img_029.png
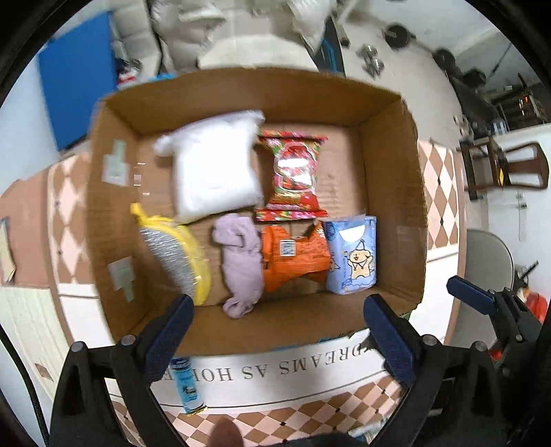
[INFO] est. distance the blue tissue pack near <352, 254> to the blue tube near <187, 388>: 11.8 in
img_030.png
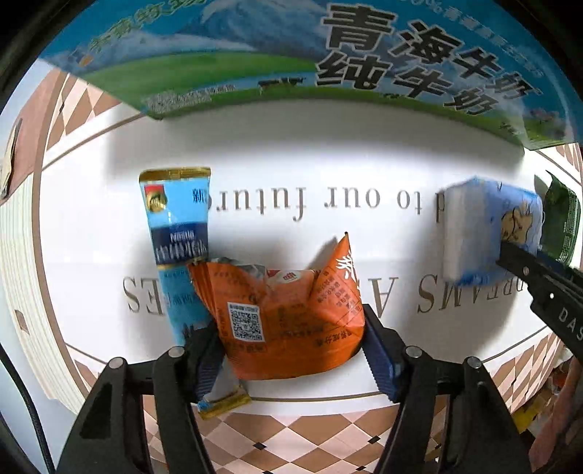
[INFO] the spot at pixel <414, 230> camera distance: 4.2 in
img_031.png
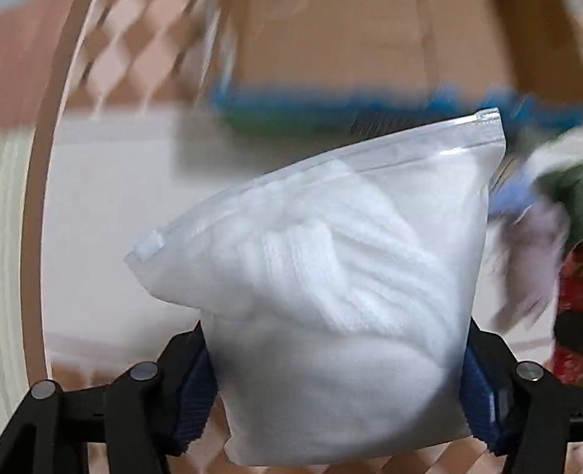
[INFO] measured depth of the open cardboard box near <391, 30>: 13.1 in
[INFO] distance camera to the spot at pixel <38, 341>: 12.6 in
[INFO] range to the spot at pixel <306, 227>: 3.8 in
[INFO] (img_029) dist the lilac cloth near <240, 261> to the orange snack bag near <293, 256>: 2.1 in
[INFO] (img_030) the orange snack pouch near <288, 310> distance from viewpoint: 3.0 in
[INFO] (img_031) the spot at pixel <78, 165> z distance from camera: 13.1 in
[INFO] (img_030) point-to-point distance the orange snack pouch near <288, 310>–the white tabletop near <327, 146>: 3.1 in
